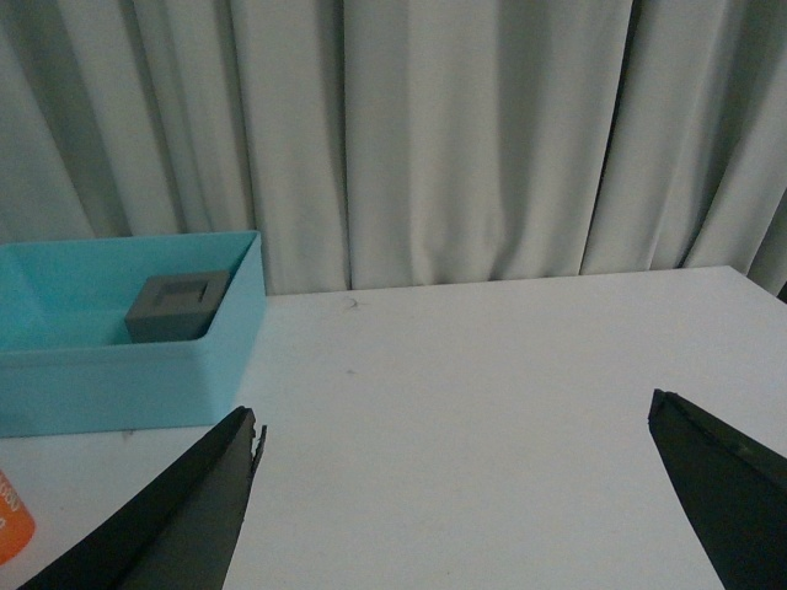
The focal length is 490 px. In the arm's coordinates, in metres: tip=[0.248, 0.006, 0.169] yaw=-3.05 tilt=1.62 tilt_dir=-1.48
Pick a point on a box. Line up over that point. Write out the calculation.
Box: pixel (181, 375)
Going straight down, the gripper lands: below the image
Error right in the image ≈ -0.199 m
Error up in the image ≈ 0.264 m
Image right, in the arm's axes = (cos(yaw), sin(yaw)) = (cos(-3.05), sin(-3.05)) = (-0.996, -0.091)
Image up, in the arm's axes = (-sin(yaw), cos(yaw)) = (0.091, -0.996)
Move = error right × image right + error up × image up = -0.199 × (-0.996, -0.091) + 0.264 × (0.091, -0.996) = (0.222, -0.245) m
Target = tip + move = (0.248, 0.006) + (0.222, -0.245) = (0.470, -0.239) m
Length of the move = √(0.222² + (-0.245)²) = 0.331 m
Lined up to begin with (within 0.02 m)? 0.331 ≥ 0.02, so no
